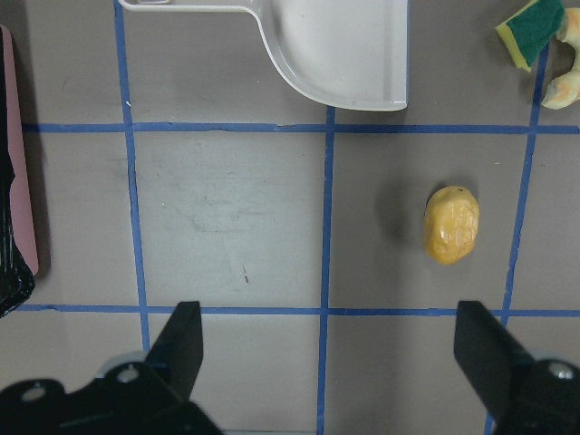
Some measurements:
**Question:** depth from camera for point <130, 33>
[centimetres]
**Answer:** Roughly 46.5 cm.

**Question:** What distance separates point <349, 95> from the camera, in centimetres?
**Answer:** Close to 47.2 cm.

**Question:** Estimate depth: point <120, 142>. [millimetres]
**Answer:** It's about 495 mm away.

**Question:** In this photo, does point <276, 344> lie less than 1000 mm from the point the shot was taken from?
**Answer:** yes

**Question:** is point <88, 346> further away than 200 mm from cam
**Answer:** yes

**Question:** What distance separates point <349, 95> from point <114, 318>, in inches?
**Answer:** I'd say 15.7 in.

